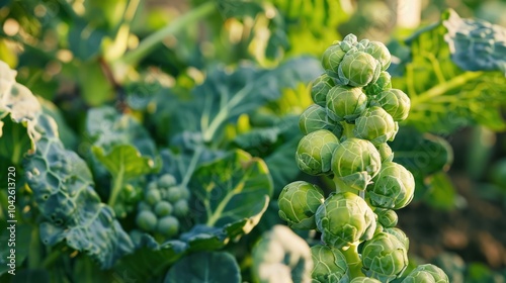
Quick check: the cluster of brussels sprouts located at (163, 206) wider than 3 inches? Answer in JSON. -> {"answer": false}
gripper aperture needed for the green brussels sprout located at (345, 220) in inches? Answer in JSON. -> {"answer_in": 1.4}
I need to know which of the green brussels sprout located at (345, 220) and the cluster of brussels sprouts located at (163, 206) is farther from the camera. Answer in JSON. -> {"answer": "cluster of brussels sprouts"}
